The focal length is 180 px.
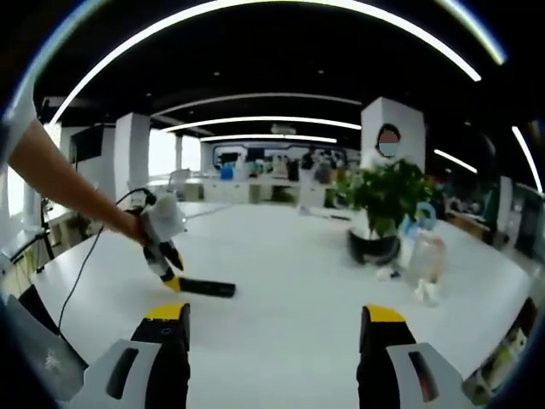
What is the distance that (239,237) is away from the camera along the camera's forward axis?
65.1 cm

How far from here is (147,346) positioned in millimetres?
51

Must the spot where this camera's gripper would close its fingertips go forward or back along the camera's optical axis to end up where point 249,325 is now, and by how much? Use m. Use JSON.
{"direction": "forward", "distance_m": 0.141}

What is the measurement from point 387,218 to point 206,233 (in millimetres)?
634

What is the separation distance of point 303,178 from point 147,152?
401.1 cm

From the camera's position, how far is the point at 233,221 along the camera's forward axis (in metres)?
0.823

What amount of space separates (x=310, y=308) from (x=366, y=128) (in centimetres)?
385.2

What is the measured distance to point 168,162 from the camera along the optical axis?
4846 mm

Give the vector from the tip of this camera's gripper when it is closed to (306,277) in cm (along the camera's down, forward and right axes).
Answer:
(8.4, 29.0, 6.9)

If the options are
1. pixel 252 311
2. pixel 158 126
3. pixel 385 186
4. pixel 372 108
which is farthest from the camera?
pixel 158 126

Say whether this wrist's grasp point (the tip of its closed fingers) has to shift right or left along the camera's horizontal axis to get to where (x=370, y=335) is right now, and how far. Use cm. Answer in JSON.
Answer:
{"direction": "right", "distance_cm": 3.9}

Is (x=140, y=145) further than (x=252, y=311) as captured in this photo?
Yes

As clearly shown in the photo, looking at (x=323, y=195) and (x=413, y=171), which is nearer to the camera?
(x=413, y=171)

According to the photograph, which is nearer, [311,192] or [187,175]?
[311,192]

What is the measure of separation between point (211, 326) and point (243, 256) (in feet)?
0.866

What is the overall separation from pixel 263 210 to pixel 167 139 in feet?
17.610

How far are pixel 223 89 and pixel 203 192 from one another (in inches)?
87.88

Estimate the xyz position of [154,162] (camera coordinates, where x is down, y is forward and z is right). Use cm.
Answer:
(-168.6, 422.2, -348.5)

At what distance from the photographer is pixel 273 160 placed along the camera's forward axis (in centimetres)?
491.5

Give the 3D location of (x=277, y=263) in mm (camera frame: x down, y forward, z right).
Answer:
(118, 478, 9)

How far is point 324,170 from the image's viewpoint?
3.256 m

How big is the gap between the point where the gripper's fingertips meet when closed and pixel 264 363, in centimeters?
16.4

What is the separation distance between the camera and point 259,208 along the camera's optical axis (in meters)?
1.106

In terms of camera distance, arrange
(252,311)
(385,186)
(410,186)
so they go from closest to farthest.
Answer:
(252,311), (410,186), (385,186)

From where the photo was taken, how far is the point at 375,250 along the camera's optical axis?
48.0 cm

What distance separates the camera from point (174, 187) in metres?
2.755

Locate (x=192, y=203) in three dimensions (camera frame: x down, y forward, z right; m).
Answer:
(-0.122, 1.208, -0.587)
